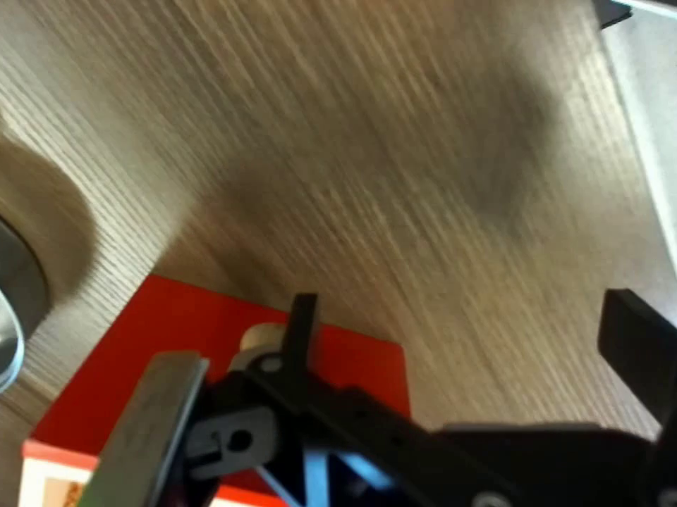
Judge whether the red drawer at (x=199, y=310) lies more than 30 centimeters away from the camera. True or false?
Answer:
false
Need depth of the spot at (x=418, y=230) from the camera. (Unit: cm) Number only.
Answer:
19.5
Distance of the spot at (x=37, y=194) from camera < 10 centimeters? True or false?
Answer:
false
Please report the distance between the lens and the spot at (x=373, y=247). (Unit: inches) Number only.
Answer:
7.9
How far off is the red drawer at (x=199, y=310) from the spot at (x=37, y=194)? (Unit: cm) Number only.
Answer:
7.3
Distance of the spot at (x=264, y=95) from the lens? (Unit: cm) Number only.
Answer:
17.3
